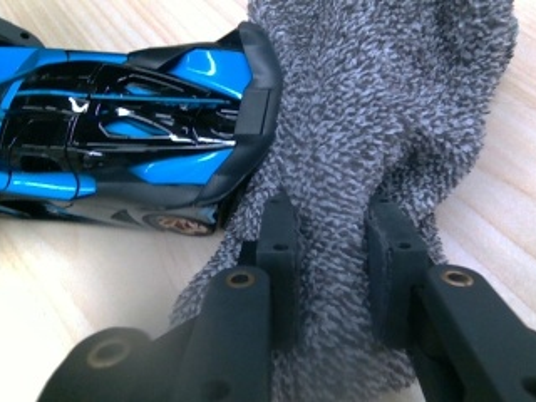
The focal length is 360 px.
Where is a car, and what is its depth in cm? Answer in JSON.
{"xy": [116, 138], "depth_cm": 11.3}
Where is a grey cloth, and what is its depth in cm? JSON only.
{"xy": [394, 62], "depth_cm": 9.6}
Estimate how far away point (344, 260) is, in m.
0.088
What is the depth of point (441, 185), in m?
0.098
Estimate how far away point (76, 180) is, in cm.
11.4
